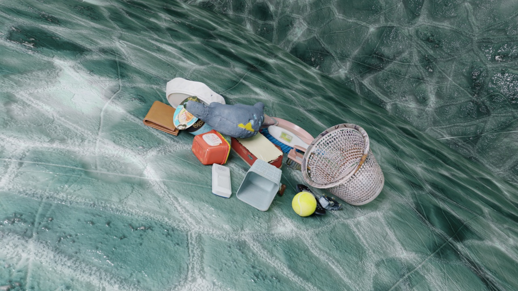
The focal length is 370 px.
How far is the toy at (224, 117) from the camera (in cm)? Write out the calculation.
Edges: (184, 106), (263, 108)
Actual size ≈ 22.8 cm
Size in pixels = sqrt((263 - 184)^2 + (108 - 106)^2) = 79 px
Distance = focal length * actual size / size in pixels = 370 * 22.8 / 79 = 106.8 cm
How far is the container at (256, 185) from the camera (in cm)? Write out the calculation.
Edges: (270, 164), (249, 204)
Actual size ≈ 12.1 cm
Size in pixels = sqrt((270 - 249)^2 + (204 - 164)^2) = 45 px
Distance = focal length * actual size / size in pixels = 370 * 12.1 / 45 = 99.5 cm
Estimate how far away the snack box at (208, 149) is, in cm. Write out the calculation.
Edges: (191, 147), (230, 147)
Actual size ≈ 10.8 cm
Size in pixels = 230 - 191 = 39 px
Distance = focal length * actual size / size in pixels = 370 * 10.8 / 39 = 102.5 cm
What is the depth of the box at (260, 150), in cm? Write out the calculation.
Edges: (231, 148), (282, 151)
Actual size ≈ 15.5 cm
Size in pixels = sqrt((282 - 231)^2 + (151 - 148)^2) = 51 px
Distance = focal length * actual size / size in pixels = 370 * 15.5 / 51 = 112.5 cm
